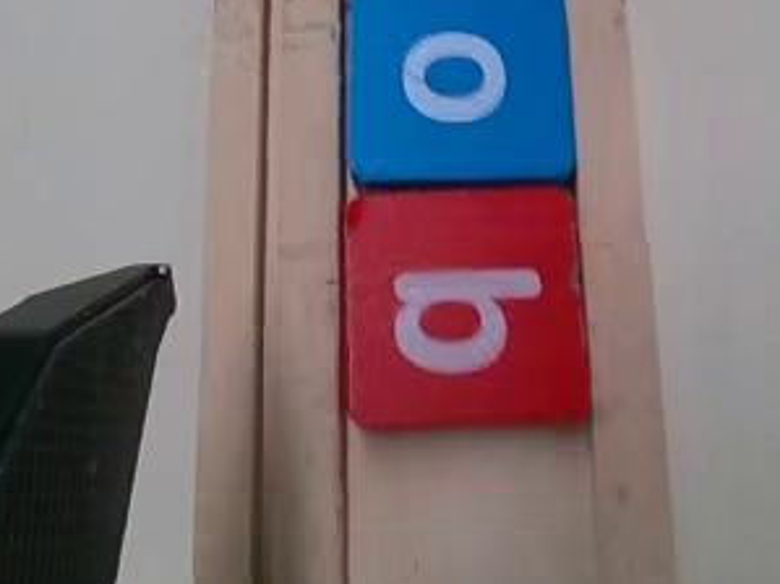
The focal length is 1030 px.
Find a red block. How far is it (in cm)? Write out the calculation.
Location: (463, 277)
Opposite edges: (461, 192), (469, 426)
Apparent size = √((469 - 461)² + (426 - 192)²) = 234 px
Physical size ≈ 3.1 cm
Depth = focal length × physical size / apparent size = 1030 × 3.1 / 234 = 13.6 cm
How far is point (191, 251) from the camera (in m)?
0.147
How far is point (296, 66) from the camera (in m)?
0.151
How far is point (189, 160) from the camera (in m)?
0.151
